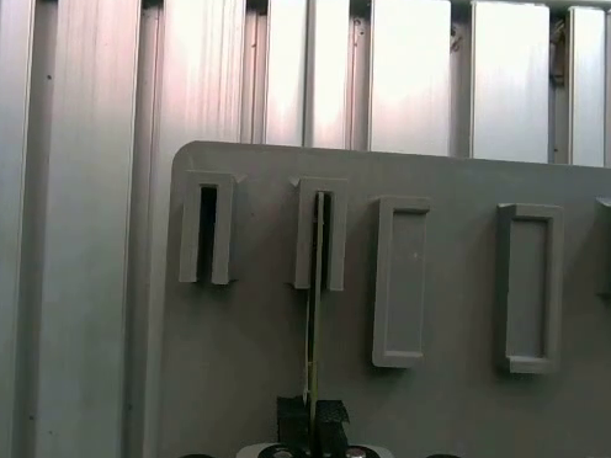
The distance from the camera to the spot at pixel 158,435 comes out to 0.17 metres.
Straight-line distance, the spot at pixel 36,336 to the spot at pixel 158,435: 0.06 metres.
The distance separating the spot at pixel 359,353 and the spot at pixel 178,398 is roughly 0.07 metres.
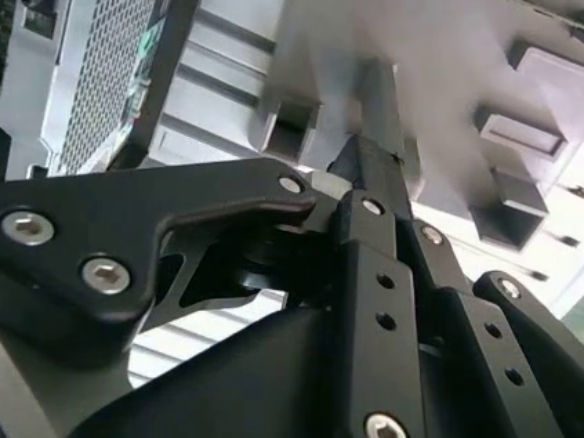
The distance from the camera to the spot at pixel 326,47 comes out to 0.34 metres.
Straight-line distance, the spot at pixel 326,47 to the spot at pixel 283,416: 0.30 metres.
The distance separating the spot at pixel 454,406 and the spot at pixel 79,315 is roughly 0.06 metres.
